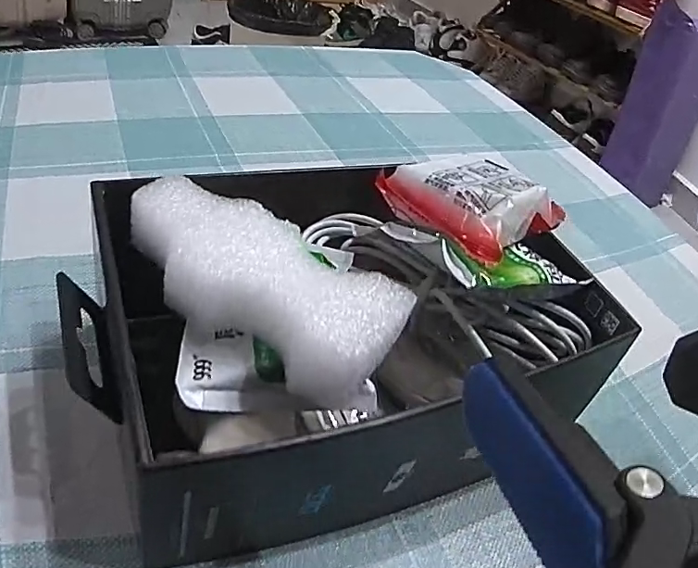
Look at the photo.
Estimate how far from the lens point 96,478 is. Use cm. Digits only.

18.0

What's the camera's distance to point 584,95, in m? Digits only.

1.524

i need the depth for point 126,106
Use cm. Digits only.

39.1

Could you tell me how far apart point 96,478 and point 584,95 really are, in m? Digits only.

1.674

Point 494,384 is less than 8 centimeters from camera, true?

nope

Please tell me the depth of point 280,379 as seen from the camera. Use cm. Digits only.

16.6

